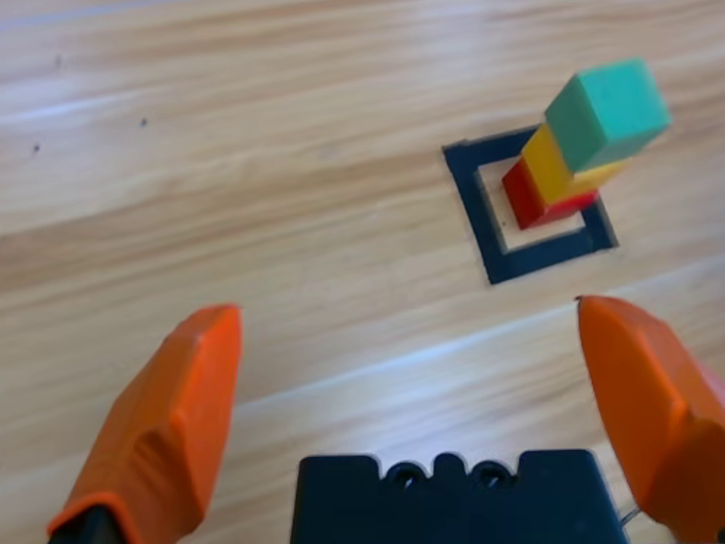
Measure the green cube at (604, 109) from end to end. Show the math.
Physical size ~ 5.2 cm
Edges: (587, 70), (626, 157)
Size in pixels = sqrt((626 - 587)**2 + (157 - 70)**2) = 95 px
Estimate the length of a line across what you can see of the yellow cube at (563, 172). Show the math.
Physical size ~ 4.8 cm
Edges: (523, 152), (596, 188)
Size in pixels = sqrt((596 - 523)**2 + (188 - 152)**2) = 81 px
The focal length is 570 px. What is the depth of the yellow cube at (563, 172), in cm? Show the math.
Distance = focal length * physical size / size in pixels = 570 * 4.8 / 81 = 33.8 cm
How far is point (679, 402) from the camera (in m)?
0.098
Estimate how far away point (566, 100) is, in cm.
29.7
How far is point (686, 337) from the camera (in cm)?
39.4
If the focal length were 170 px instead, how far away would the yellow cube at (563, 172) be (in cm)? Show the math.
Distance = focal length * physical size / size in pixels = 170 * 4.8 / 81 = 10.1 cm
